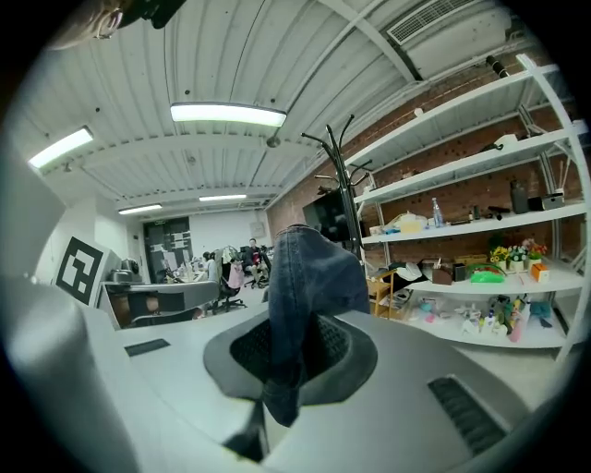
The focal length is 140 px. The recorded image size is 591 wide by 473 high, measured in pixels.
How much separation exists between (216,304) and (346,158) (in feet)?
11.491

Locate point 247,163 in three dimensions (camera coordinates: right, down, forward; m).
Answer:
(-0.990, -1.453, 2.633)

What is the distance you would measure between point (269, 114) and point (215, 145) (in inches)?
40.28

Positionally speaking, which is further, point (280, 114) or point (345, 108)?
point (345, 108)

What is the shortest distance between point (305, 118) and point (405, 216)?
74.77 inches

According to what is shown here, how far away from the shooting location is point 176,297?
114mm

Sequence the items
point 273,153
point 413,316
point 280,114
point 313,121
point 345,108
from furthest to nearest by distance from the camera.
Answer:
1. point 273,153
2. point 313,121
3. point 345,108
4. point 280,114
5. point 413,316

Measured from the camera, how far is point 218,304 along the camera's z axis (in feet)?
7.937

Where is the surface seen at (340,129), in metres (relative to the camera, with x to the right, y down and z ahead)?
(0.776, -1.814, 2.035)

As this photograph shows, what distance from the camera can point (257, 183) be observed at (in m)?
3.649

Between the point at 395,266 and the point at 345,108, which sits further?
the point at 345,108

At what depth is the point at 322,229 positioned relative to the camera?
7.029 ft

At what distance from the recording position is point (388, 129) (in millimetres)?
1334

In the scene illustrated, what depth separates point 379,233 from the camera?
4.220 feet

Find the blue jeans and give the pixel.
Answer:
(309, 276)

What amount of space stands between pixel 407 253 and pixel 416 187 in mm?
802

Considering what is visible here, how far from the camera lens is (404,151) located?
3.674 ft

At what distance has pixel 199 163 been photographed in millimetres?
2160
